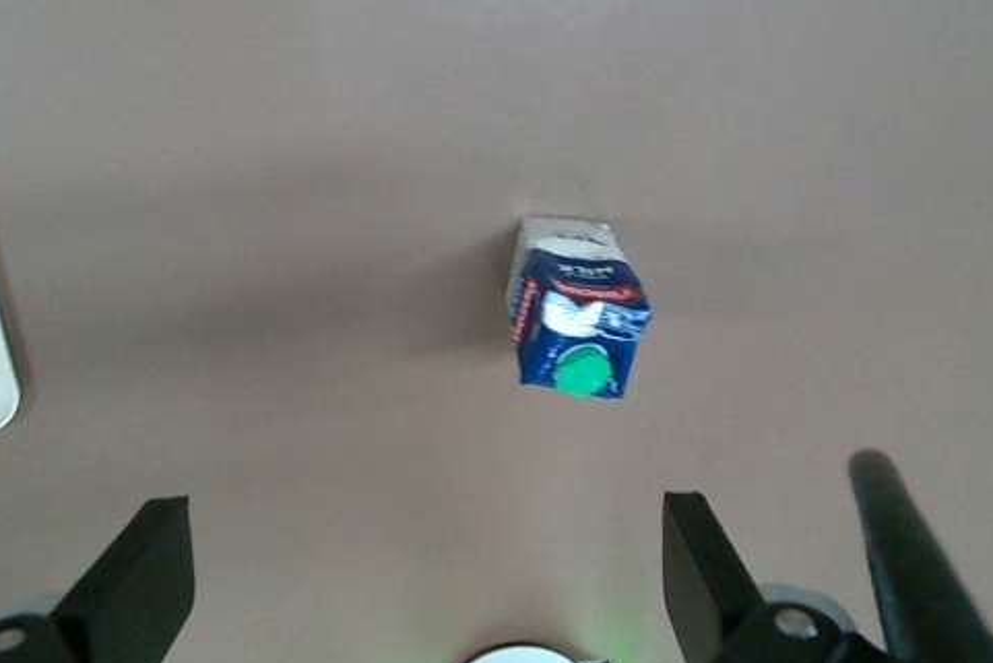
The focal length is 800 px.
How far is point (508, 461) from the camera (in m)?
0.702
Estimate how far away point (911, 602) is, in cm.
11.6
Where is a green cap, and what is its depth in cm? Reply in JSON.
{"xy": [583, 372], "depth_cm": 50.6}
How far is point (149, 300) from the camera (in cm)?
65.0
